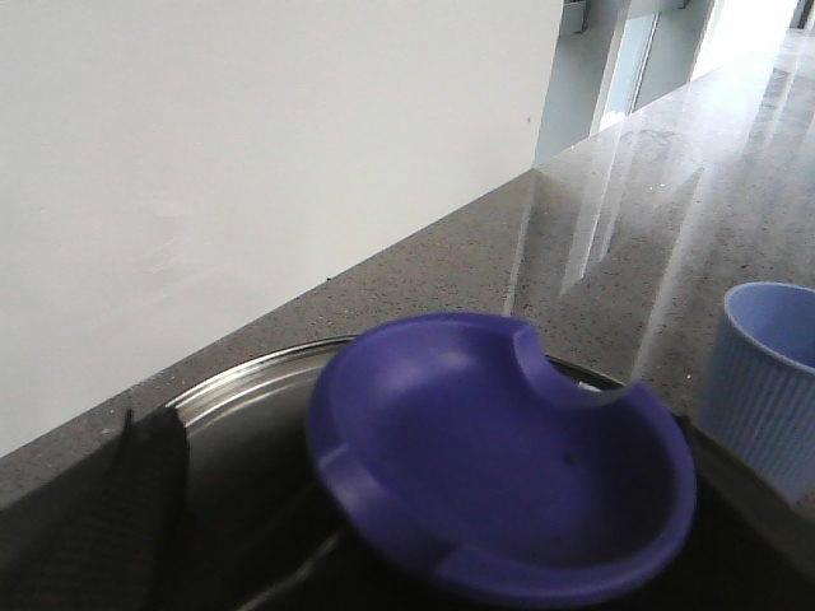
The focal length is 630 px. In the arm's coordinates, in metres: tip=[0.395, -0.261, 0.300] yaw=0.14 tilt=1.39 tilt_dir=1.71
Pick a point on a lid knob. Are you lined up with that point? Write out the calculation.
Lid knob: at (503, 458)
Going straight down, the gripper lands at: (406, 458)
Gap right in the image ≈ 0.016 m
Gap up in the image ≈ -0.007 m
Image right, in the arm's axes = (cos(yaw), sin(yaw)) = (cos(0.14), sin(0.14)) = (0.990, 0.140)
Image up, in the arm's axes = (-sin(yaw), cos(yaw)) = (-0.140, 0.990)
Move = gap right · image right + gap up · image up = 0.016 · (0.990, 0.140) + (-0.007) · (-0.140, 0.990) = (0.017, -0.005) m
New position = tip + move = (0.395, -0.261) + (0.017, -0.005) = (0.412, -0.266) m
Length of the move = √(0.017² + (-0.005)²) = 0.018 m
Lined up (within 0.02 m)? 0.018 < 0.02, so yes
